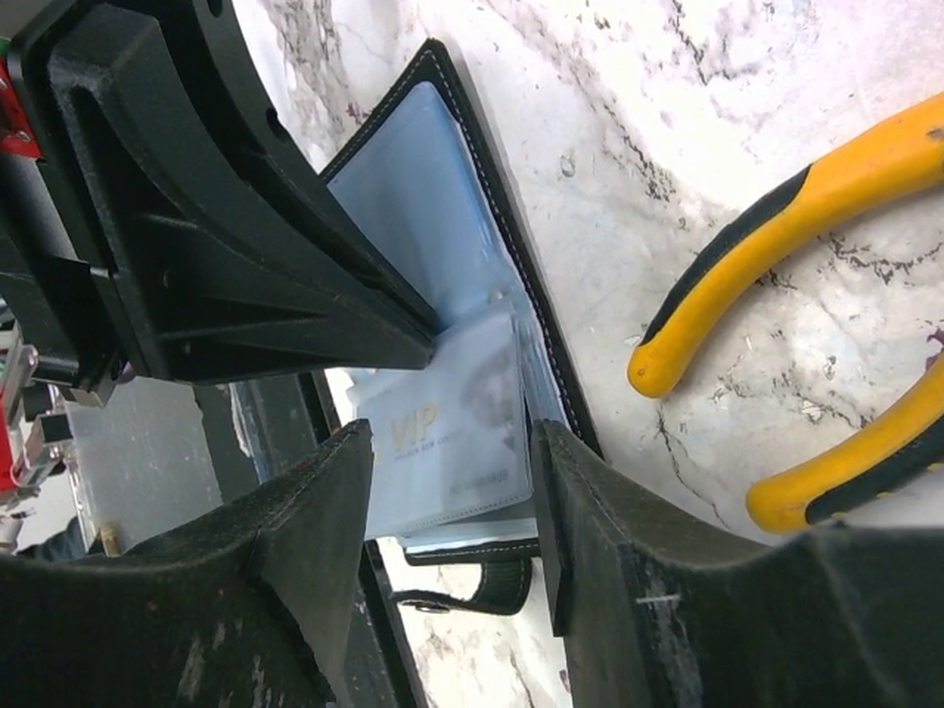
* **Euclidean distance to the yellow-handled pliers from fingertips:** 107 millimetres.
